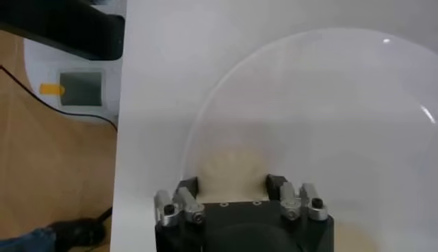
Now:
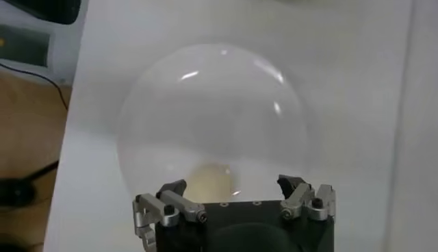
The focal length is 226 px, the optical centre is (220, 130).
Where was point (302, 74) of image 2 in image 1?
out of view
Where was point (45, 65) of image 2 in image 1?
[100, 104]
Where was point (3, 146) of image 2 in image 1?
[75, 188]
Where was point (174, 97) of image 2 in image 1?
[255, 122]
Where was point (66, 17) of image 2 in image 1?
[113, 52]
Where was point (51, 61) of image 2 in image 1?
[105, 99]
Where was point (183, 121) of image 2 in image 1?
[273, 156]
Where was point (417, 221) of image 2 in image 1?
out of view
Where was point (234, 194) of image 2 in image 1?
out of view
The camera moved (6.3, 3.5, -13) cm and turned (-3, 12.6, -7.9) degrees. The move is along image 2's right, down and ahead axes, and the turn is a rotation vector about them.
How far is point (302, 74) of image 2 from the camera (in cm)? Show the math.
Same point in image 1: out of view, so can't triangulate
Depth by eye ≈ 42.7 cm
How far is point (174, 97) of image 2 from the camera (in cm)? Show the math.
Same point in image 1: (255, 122)
Lens distortion: small
With the camera's turn undone = (255, 122) rotated by (3, -12.6, 7.9) degrees = (207, 112)
Parallax in x = 207 - 174 = 33 px
Pixels from centre = 207 - 220 = -13 px
Depth = (focal length · move right - pixels from centre · move ahead) / parallax = (226 · 6.3 - (-13) · (-13)) / 33 = (1423.8 - 169) / 33 = 1254.8 / 33 = 38.0 cm
